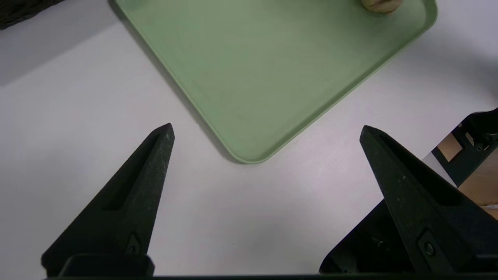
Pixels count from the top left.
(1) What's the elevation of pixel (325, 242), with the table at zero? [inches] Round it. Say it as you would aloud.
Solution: Zero inches.
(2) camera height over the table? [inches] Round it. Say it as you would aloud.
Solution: Eleven inches.
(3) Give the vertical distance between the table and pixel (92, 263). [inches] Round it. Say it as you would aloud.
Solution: Nine inches.
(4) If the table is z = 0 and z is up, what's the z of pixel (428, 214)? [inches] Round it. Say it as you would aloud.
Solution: Nine inches.
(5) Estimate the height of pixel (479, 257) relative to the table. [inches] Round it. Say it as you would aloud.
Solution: Nine inches.
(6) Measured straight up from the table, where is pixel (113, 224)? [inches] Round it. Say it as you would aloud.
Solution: Eight inches.
